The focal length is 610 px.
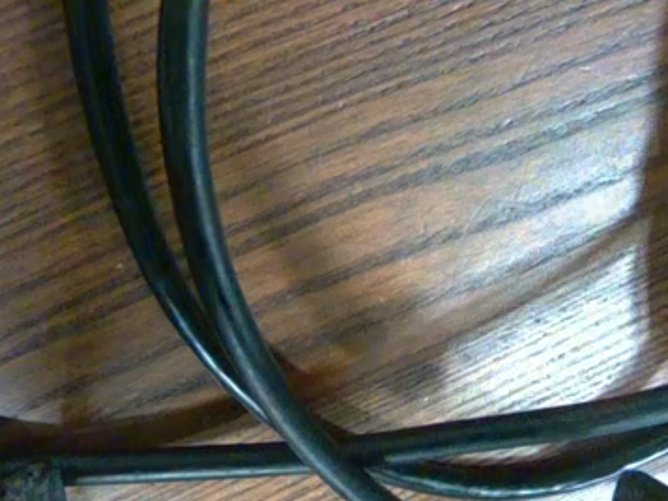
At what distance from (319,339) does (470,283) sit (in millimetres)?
29

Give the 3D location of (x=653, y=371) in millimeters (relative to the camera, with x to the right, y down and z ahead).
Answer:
(67, 25, 124)

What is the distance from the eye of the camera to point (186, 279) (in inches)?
3.84

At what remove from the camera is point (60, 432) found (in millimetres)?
99

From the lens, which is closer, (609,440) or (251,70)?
(251,70)

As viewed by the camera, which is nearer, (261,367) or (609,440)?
(261,367)

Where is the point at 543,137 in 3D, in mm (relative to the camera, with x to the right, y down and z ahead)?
(36, -20, 105)

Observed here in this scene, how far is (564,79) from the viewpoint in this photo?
0.340 ft

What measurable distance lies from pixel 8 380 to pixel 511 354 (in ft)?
0.29

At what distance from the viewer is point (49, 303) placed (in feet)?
0.31

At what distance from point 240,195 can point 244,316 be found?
1.9cm

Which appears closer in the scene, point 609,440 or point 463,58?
point 463,58

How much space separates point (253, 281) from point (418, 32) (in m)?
0.05

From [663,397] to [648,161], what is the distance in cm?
4.3

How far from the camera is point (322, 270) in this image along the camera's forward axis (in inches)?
4.02

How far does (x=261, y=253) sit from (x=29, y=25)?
0.04 metres

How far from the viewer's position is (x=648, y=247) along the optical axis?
116mm

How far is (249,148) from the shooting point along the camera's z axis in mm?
95

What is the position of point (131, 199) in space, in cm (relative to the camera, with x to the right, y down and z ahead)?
(-2.9, -0.7, 9.0)

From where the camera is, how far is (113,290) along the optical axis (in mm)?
95

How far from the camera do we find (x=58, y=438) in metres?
0.10
